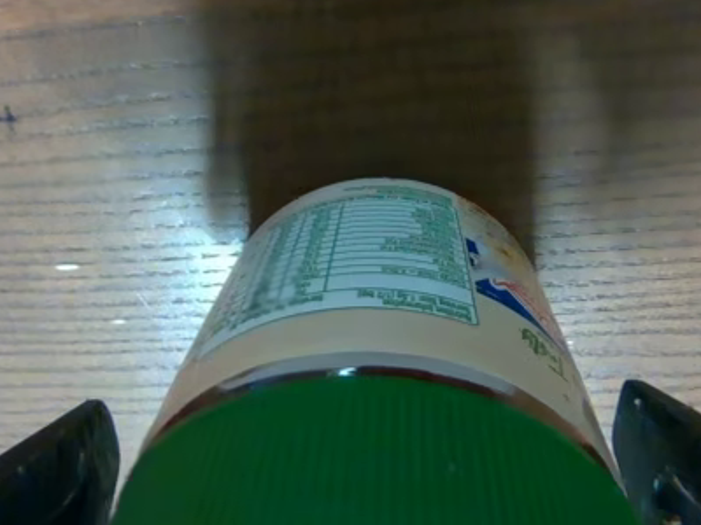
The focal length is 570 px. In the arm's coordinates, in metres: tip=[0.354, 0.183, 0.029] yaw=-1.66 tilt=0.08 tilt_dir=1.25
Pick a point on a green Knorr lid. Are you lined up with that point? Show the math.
Green Knorr lid: at (344, 462)
Spot straight below the gripper: (366, 316)
Offset right in the picture ≈ 0.001 m
Offset up in the picture ≈ 0.028 m (measured parallel to the ground, though from here the point appears below the landing spot)
Picture right, in the arm's axes = (cos(yaw), sin(yaw)) = (cos(-1.66), sin(-1.66)) = (-0.089, -0.996)
Picture up, in the arm's axes = (-sin(yaw), cos(yaw)) = (0.996, -0.089)
Move = offset right · picture right + offset up · picture up = 0.001 · (-0.089, -0.996) + 0.028 · (0.996, -0.089) = (0.028, -0.003) m
Goal = tip + move = (0.354, 0.183) + (0.028, -0.003) = (0.382, 0.180) m
Distance to move = √(0.028² + (-0.003)²) = 0.028 m
Lined up (within 0.02 m)? 0.028 ≥ 0.02, so no
